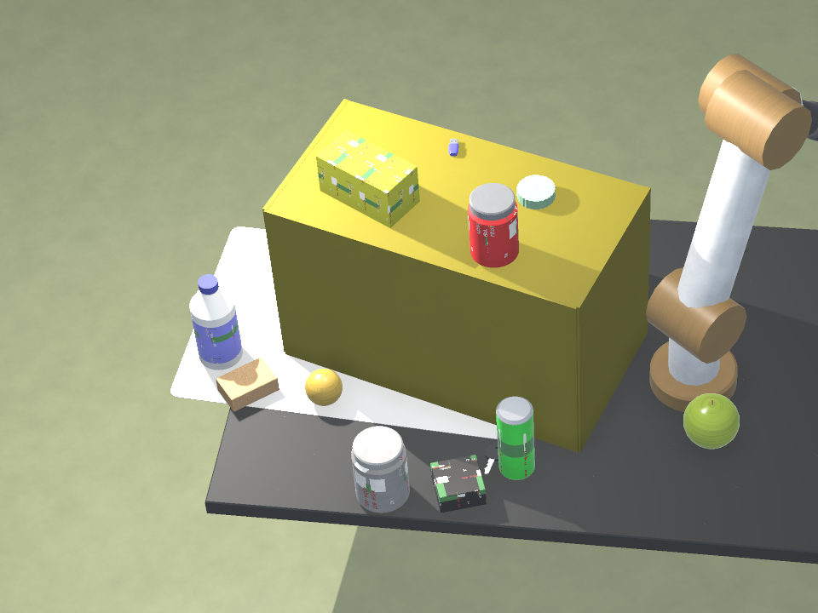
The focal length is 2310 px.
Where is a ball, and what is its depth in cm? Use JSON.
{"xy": [323, 386], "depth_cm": 345.0}
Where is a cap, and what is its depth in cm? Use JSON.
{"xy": [536, 191], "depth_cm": 331.0}
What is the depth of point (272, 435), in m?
3.458
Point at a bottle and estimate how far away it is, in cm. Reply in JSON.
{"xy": [216, 325], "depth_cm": 348.0}
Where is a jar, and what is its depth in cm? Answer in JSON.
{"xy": [380, 469], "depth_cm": 327.0}
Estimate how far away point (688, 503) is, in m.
3.323
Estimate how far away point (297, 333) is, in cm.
351.3
